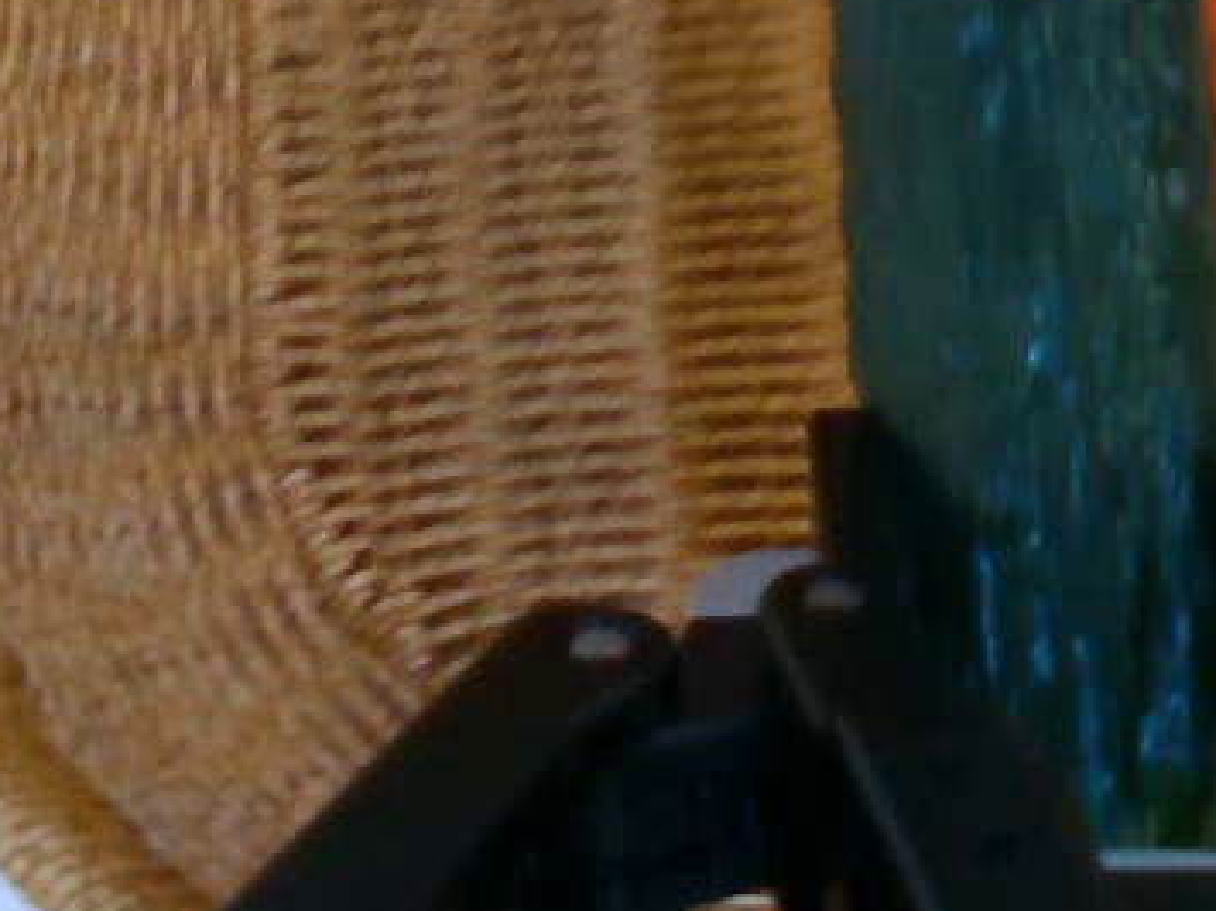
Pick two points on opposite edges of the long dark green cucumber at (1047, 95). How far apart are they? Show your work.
Physical span ≈ 3.2 cm
Endpoints: (841, 109), (1210, 85)
Apparent span = √((1210 − 841)² + (109 − 85)²) = 370 px
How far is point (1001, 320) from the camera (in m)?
0.16
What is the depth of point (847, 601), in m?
0.13
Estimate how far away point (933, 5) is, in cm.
16.9
